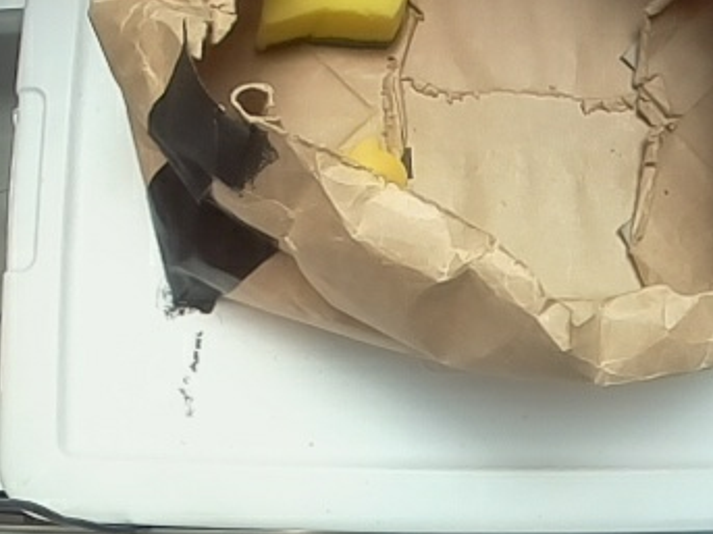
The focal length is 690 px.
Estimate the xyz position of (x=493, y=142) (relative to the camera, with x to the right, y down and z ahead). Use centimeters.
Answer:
(6.1, -5.5, 31.0)

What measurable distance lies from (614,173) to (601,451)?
0.123m

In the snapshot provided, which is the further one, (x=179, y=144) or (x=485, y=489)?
(x=485, y=489)

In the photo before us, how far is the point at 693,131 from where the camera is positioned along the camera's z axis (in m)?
0.305

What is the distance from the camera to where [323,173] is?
0.191 meters

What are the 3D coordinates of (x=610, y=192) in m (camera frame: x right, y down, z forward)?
(0.112, -0.034, 0.304)

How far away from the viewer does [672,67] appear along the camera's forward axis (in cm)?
31.1

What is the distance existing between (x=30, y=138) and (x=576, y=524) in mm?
298

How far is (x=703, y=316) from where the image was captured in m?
0.193

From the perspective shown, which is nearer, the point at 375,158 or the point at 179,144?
the point at 179,144

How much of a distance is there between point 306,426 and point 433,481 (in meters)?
0.058

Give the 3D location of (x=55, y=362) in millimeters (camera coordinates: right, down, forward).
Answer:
(-132, 41, 297)

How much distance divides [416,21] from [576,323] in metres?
0.184

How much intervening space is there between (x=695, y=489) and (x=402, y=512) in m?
0.126

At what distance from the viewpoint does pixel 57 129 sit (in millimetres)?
321

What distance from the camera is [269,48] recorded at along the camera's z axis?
32.0 cm

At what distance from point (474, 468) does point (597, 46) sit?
19.7cm

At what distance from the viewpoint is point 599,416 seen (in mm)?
283

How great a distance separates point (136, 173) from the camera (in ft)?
1.032

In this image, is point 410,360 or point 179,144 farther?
point 410,360

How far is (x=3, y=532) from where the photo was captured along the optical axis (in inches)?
11.84
